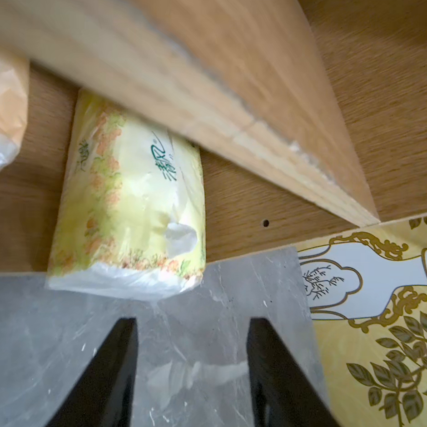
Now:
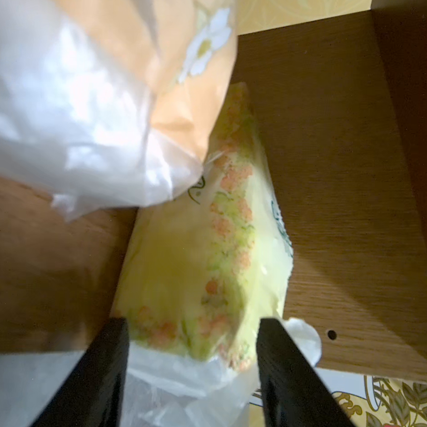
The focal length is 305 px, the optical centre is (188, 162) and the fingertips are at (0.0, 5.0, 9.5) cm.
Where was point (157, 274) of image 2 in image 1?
[66, 228]
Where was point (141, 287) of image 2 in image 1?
[60, 239]
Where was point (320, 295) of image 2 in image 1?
[253, 196]
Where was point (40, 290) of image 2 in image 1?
out of view
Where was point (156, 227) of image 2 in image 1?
[68, 197]
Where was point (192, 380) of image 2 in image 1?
[99, 283]
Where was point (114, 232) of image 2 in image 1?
[47, 198]
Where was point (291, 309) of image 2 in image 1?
[235, 215]
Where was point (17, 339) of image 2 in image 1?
out of view
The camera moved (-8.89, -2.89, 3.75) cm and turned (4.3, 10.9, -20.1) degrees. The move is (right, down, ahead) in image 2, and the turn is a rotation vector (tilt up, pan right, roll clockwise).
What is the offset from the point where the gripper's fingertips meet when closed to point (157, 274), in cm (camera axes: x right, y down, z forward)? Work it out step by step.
In image 1: (66, 228)
Lens distortion: small
Corrected for the turn = (66, 228) rotated by (-4.3, -10.9, 20.1) degrees = (-32, 198)
Disparity in x = -32 - 157 = -189 px
Pixels from centre = -32 - 188 = -220 px
Depth = (focal length · move right - pixels from centre · move ahead) / disparity = (305 · (-8.89) - (-220) · 3.75) / (-189) = (-2711.45 - (-825)) / (-189) = -1886.45 / (-189) = 10.0 cm
Right of the camera ≈ -1.0 cm
Down from the camera ≈ 3.4 cm
Offset = (right, down, depth) - fingertips = (-1.0, 3.4, 10.0) - (0.0, 5.0, 9.5) = (-1.0, -1.6, 0.5) cm
Between the fingers? maybe
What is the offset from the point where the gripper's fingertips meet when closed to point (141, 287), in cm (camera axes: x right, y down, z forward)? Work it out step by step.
In image 1: (60, 239)
Lens distortion: small
Corrected for the turn = (60, 239) rotated by (-4.3, -10.9, 20.1) degrees = (-44, 207)
Disparity in x = -44 - 141 = -185 px
Pixels from centre = -44 - 188 = -232 px
Depth = (focal length · move right - pixels from centre · move ahead) / disparity = (305 · (-8.89) - (-232) · 3.75) / (-185) = (-2711.45 - (-870)) / (-185) = -1841.45 / (-185) = 10.0 cm
Right of the camera ≈ -1.5 cm
Down from the camera ≈ 3.8 cm
Offset = (right, down, depth) - fingertips = (-1.5, 3.8, 10.0) - (0.0, 5.0, 9.5) = (-1.5, -1.2, 0.5) cm
Between the fingers? maybe
